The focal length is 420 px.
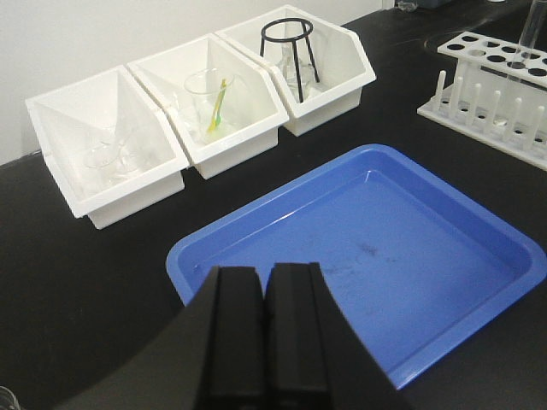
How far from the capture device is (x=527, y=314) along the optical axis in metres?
0.407

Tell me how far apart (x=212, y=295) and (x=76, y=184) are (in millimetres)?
509

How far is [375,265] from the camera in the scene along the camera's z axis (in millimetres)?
468

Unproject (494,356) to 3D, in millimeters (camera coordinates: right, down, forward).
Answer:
(208, 153, 384)

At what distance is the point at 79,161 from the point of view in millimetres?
627

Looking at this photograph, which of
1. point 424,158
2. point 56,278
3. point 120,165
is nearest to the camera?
point 56,278

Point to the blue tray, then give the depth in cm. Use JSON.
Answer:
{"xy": [385, 248], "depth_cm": 48.3}

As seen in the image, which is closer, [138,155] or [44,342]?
[44,342]

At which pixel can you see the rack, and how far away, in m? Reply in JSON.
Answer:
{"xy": [496, 85], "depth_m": 0.570}

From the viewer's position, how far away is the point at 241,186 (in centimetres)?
59.6

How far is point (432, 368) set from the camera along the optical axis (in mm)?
382

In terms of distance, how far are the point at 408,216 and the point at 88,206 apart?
0.391 m

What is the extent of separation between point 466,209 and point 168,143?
0.368 meters

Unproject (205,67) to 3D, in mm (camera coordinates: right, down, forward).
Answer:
(-102, -211, 738)

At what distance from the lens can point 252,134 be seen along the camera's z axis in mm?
586

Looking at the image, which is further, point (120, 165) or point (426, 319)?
point (120, 165)

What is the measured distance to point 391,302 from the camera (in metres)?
0.433

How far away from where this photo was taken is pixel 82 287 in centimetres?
50.8

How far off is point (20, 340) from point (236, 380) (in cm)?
49.0
